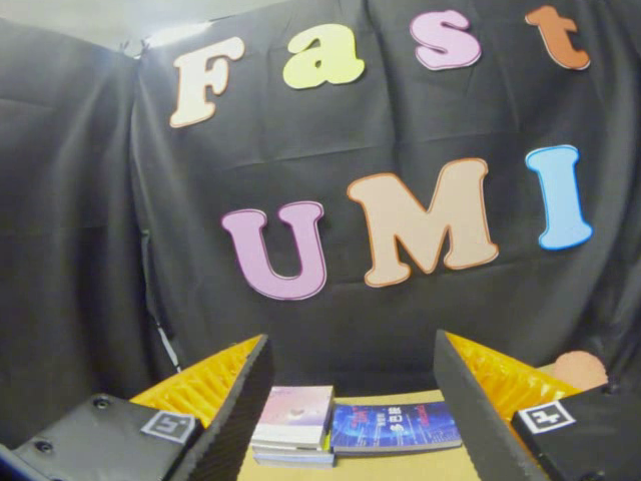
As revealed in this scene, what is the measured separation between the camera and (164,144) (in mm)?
959

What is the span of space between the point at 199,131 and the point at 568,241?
1.14 meters

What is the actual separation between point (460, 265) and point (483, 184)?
24.4cm

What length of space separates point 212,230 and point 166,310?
1.271ft

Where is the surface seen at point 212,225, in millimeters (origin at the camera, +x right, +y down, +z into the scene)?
(-327, -46, 959)

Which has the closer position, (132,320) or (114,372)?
(114,372)

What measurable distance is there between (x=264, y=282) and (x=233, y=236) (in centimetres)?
17.6

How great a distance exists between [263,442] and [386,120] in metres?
0.89

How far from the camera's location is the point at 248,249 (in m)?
0.95

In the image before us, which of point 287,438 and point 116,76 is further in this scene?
point 116,76

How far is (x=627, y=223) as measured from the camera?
2.036 feet

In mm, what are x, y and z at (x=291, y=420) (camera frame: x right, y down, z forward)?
(-72, 435, 596)

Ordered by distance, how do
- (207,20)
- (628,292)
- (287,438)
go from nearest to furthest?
(287,438) → (628,292) → (207,20)

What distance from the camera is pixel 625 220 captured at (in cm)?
62.2

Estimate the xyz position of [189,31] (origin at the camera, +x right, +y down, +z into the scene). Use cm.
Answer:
(-51.6, -85.6, 90.4)

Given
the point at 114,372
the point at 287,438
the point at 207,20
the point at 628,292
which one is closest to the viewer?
the point at 287,438

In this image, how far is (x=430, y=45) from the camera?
0.71 m

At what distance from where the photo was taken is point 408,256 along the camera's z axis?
2.704 feet

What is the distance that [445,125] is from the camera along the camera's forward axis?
29.27 inches

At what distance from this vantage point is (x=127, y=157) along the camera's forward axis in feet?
3.25

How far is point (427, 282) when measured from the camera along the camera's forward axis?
0.82m

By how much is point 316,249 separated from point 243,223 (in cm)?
23.3
